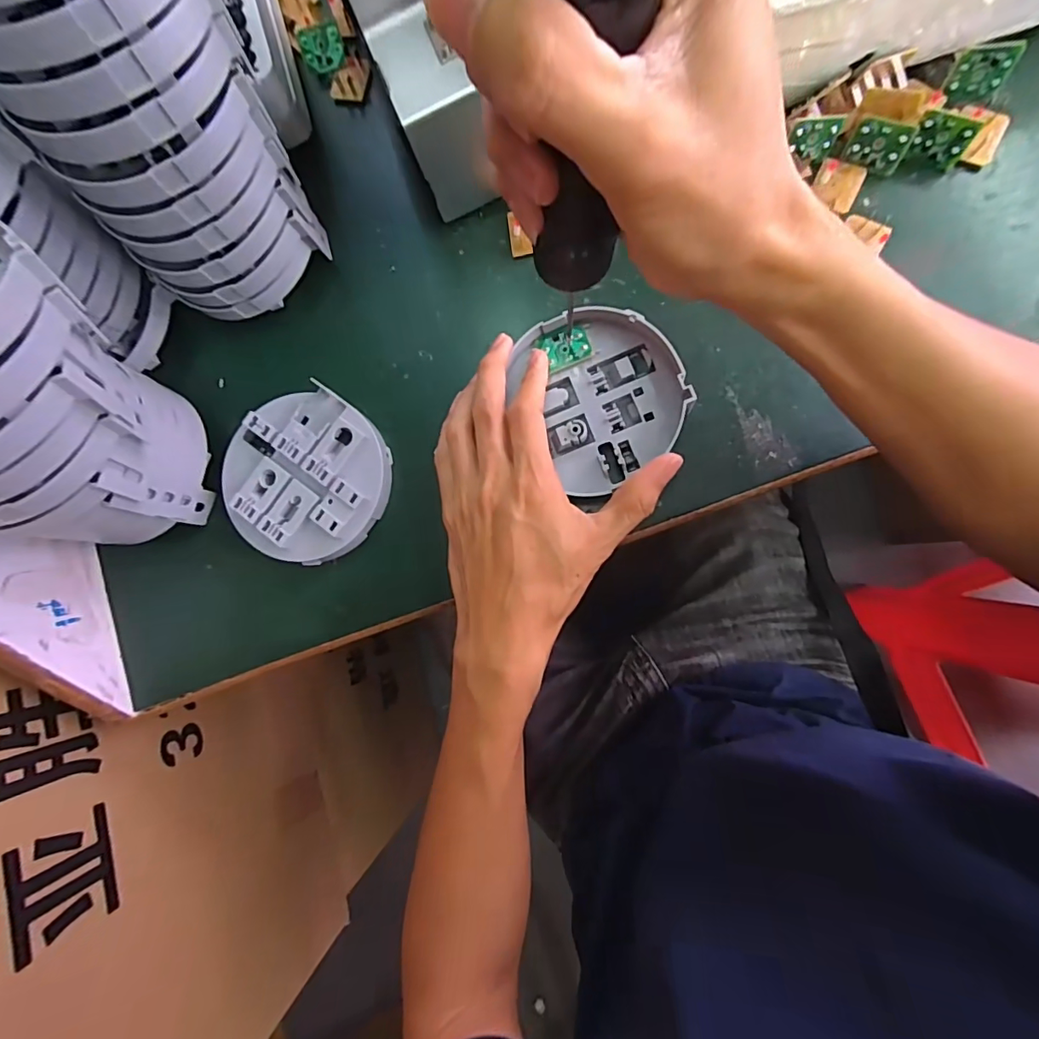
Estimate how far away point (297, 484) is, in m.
0.297
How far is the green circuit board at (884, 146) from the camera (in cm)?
28.2
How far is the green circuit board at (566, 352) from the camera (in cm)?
29.0
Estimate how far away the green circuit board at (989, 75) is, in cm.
27.5
